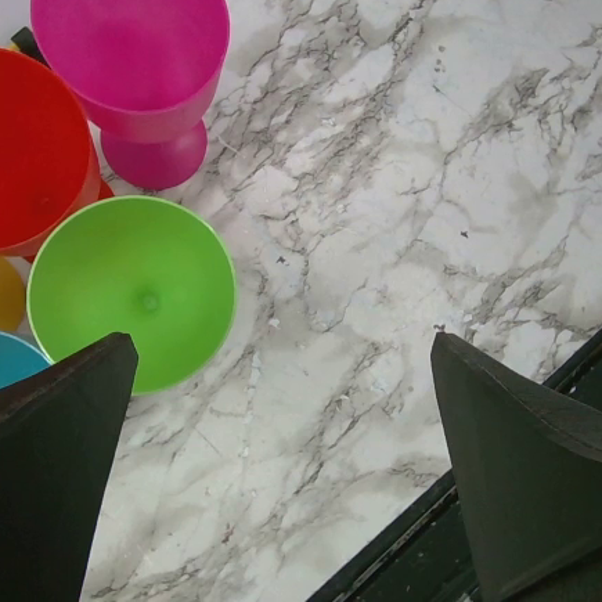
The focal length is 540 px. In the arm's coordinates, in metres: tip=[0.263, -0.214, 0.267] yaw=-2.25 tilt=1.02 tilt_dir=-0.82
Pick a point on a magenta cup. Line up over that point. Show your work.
Magenta cup: pixel (129, 13)
Where the gripper would land: (218, 345)
Gap right in the image ~ -0.059 m
Gap up in the image ~ 0.170 m
Image right, in the arm's axes = (cos(yaw), sin(yaw)) = (cos(-2.25), sin(-2.25)) = (-0.628, -0.778)
Image up, in the arm's axes = (-sin(yaw), cos(yaw)) = (0.778, -0.628)
Move = gap right * image right + gap up * image up = -0.059 * (-0.628, -0.778) + 0.170 * (0.778, -0.628) = (0.169, -0.061) m
Goal = tip + move = (0.263, -0.214) + (0.169, -0.061) = (0.432, -0.275) m
Length of the move = sqrt(0.169**2 + (-0.061)**2) = 0.180 m
Lined up before the move (within 0.02 m)? 0.180 >= 0.02, so no
